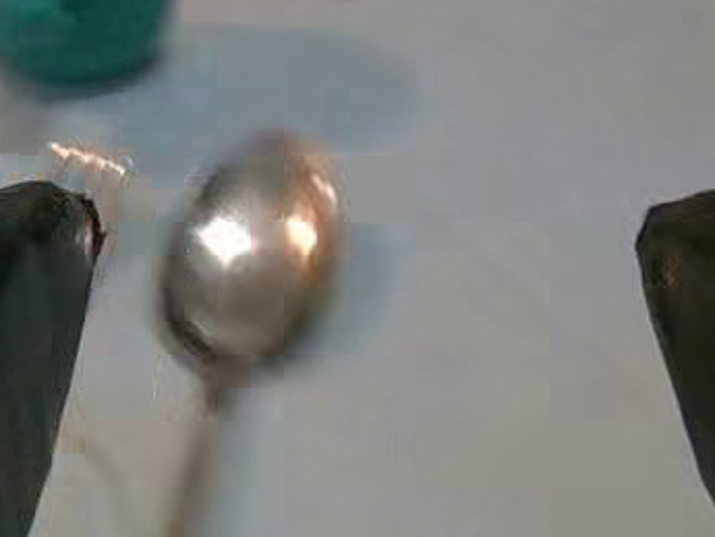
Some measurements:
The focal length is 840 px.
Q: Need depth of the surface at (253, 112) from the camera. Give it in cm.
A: 26.9 cm or so.
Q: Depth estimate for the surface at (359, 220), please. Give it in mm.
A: It's about 228 mm away.
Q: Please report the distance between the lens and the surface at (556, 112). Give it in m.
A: 0.288 m.
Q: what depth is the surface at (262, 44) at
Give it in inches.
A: The surface at (262, 44) sits about 12.2 in away.
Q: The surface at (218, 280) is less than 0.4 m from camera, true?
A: Yep.
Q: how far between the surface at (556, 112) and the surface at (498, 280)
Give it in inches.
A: ~3.9 in
